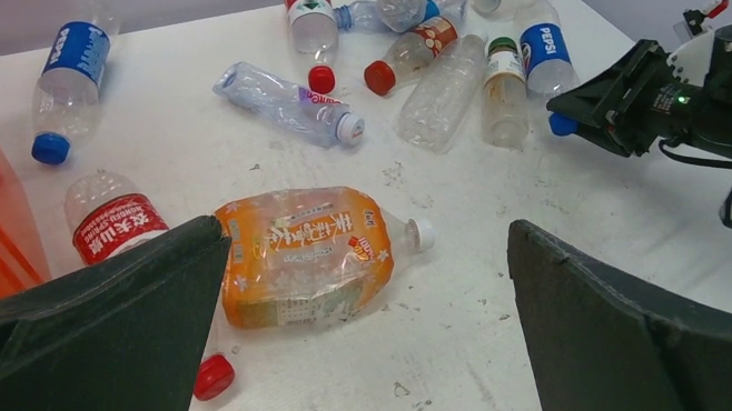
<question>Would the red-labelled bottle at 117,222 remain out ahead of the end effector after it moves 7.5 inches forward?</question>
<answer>No</answer>
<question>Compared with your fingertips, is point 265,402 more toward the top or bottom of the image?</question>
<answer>Bottom</answer>
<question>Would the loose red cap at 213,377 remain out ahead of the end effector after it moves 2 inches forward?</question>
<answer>No</answer>
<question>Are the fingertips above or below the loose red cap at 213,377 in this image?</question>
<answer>Above</answer>
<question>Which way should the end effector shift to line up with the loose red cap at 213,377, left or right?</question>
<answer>Left</answer>
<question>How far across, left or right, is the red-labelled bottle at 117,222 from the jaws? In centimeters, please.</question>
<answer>Left 21.8 centimeters</answer>
